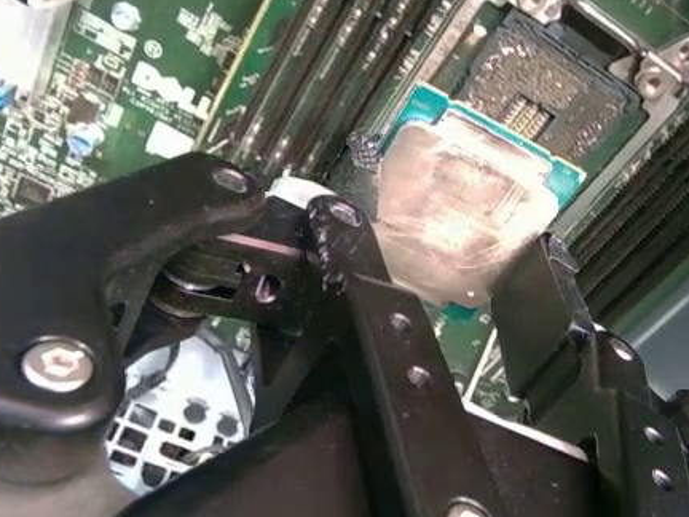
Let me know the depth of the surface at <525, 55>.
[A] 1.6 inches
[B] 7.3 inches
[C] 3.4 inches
[B]
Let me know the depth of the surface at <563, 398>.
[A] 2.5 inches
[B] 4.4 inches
[B]
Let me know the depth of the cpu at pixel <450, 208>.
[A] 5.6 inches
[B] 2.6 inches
[A]
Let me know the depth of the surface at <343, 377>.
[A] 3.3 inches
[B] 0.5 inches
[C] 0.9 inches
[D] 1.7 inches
[A]
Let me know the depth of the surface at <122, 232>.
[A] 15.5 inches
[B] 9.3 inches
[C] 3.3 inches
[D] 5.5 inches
[C]
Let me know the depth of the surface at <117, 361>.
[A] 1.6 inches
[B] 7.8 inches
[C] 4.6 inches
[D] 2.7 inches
[D]
